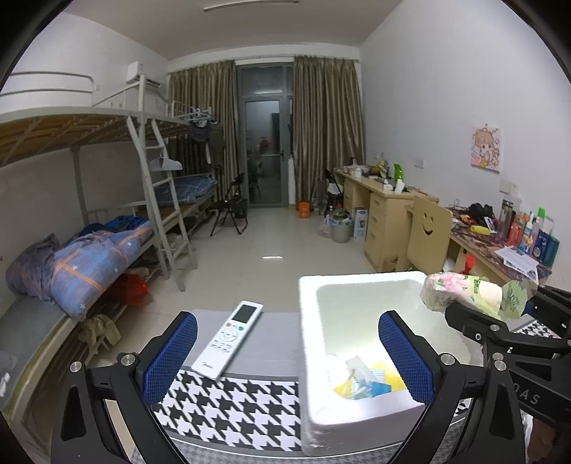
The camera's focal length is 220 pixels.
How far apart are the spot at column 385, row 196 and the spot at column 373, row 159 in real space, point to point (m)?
1.796
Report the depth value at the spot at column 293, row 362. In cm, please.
32.7
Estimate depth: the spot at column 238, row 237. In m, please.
2.719
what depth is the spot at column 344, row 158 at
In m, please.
3.409
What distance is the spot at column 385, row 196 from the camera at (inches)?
63.4
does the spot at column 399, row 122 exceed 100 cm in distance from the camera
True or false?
True.
